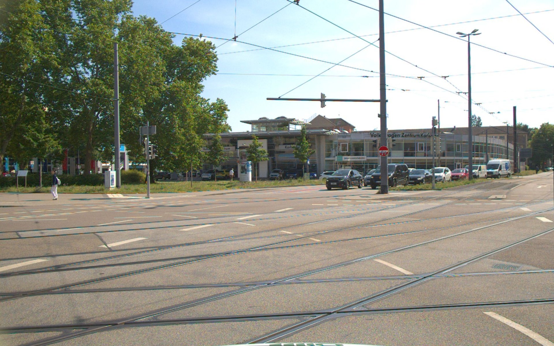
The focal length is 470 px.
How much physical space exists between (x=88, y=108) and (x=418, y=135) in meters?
52.1

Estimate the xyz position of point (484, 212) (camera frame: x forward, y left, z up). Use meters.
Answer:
(16.13, -7.04, -1.40)

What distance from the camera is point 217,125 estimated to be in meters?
55.5

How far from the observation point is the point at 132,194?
30800 millimetres

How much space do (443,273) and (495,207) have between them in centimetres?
1249

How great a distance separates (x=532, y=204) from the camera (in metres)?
19.4

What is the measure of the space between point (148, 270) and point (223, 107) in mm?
50166

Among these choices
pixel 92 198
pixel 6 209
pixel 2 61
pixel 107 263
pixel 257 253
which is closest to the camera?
pixel 107 263

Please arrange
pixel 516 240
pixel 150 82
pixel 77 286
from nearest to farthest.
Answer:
pixel 77 286 < pixel 516 240 < pixel 150 82

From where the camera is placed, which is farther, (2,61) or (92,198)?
(2,61)

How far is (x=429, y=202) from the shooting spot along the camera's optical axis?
2107cm

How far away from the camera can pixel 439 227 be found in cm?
1231

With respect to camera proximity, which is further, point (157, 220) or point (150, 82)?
point (150, 82)

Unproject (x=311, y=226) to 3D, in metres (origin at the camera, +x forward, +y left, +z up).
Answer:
(12.83, -0.83, -1.48)

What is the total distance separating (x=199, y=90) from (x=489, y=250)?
169 ft

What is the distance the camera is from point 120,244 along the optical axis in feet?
32.9

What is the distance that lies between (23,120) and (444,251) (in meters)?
51.1

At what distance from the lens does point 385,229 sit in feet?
39.1

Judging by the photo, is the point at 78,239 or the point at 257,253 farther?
the point at 78,239

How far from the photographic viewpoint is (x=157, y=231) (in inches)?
472

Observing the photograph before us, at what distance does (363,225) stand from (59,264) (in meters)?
7.78

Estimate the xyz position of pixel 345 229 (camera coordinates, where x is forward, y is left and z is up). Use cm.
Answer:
(1227, -169, -148)

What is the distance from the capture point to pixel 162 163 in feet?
178
